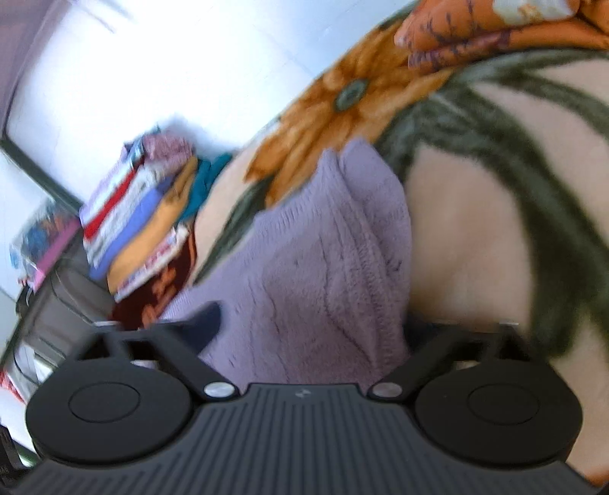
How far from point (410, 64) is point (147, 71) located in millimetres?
729

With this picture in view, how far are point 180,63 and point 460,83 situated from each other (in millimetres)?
742

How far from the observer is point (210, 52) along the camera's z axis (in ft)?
2.061

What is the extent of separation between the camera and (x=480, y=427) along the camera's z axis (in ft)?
0.127

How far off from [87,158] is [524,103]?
1133 mm

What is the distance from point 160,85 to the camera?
664 mm

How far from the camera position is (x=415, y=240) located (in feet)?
0.514

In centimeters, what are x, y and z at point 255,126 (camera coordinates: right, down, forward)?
(-14.6, -33.3, 78.9)

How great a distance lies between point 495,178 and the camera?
13.1 centimetres

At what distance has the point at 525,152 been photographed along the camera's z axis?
0.395ft

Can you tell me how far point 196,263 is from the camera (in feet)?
1.802

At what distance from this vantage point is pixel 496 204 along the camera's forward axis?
0.123m

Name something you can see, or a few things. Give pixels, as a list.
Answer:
- sweater (324, 267)

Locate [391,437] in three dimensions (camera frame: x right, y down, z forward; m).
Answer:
(0.016, 0.037, 0.041)

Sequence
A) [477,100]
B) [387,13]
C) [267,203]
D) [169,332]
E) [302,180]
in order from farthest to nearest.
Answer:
[387,13], [267,203], [302,180], [477,100], [169,332]

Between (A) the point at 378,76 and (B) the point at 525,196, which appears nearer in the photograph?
(B) the point at 525,196

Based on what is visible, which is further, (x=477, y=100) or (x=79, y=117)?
(x=79, y=117)

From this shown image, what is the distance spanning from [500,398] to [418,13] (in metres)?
0.372
